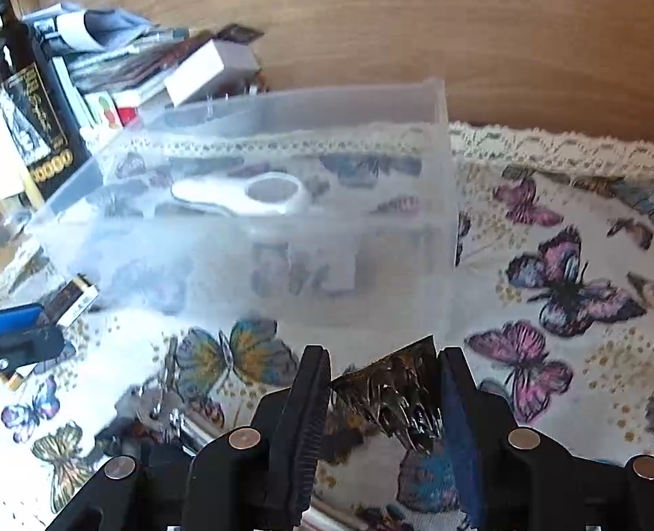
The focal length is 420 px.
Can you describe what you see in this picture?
My black gripper is holding a crinkled, shiny brown wrapper over a butterfly-patterned tablecloth, with a clear plastic box behind it and a dark bottle and a pile of papers and boxes at the upper left.
Measure how far point 575,454 and the butterfly cloth located at 627,352 are from each other. Give it in millimeters. Answer in JSON.
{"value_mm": 68}
Where along the depth axis is the butterfly cloth located at 627,352, counting from the camera, in millimeters? Answer in JSON.
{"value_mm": 166}
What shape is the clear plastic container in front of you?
The clear plastic container is rectangular, like an open box.
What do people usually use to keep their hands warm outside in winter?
Gloves or mittens
Say which is more distant from the camera: point 36,114 or point 575,454. Answer in JSON.
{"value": "point 36,114"}
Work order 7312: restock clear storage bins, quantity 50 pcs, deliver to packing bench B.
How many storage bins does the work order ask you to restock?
The work order asks for 50 storage bins.
